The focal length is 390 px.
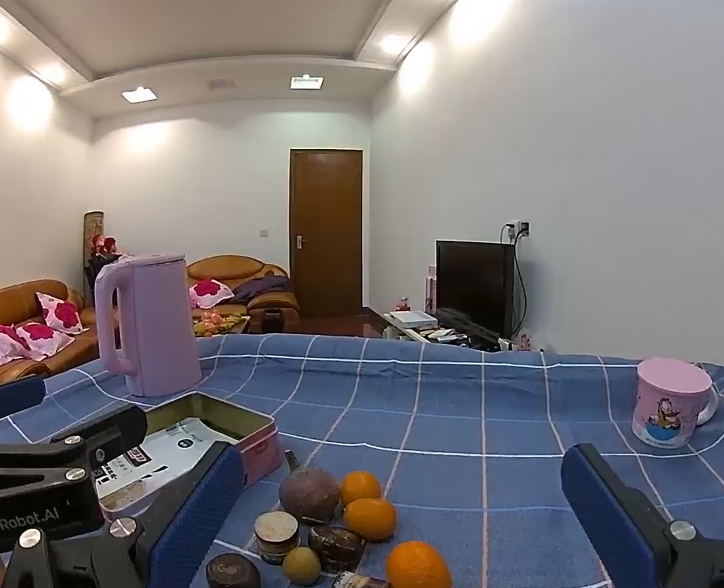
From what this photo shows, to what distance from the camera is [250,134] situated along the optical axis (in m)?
4.28

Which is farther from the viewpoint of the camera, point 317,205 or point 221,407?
point 317,205

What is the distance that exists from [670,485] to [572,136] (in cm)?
148.5

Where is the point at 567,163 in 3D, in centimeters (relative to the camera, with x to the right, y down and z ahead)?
(83.8, -57.2, 139.3)

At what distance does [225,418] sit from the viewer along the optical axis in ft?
1.37

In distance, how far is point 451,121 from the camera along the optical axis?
95.73 inches

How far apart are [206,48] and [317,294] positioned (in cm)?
312.2

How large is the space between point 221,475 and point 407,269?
11.161 feet

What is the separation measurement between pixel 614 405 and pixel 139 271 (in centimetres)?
70.5

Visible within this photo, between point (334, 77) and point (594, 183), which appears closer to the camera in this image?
point (594, 183)

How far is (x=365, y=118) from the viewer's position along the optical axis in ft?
15.06

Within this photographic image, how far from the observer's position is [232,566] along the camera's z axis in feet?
0.65

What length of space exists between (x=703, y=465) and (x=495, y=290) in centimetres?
153.8

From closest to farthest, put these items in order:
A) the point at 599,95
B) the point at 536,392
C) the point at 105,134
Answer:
1. the point at 536,392
2. the point at 599,95
3. the point at 105,134

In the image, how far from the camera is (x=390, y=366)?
547 millimetres

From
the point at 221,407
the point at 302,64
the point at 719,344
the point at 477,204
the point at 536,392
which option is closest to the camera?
the point at 221,407

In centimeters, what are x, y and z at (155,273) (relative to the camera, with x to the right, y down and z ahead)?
(-31.5, -3.8, 53.0)

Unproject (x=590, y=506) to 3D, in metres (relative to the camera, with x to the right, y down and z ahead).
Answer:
(0.059, 0.055, 0.077)

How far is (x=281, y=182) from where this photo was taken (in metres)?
4.44

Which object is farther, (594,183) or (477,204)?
(477,204)

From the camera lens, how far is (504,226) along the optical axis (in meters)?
1.89

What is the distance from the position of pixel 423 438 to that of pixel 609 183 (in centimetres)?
126.6

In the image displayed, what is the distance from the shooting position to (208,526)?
3.16 inches
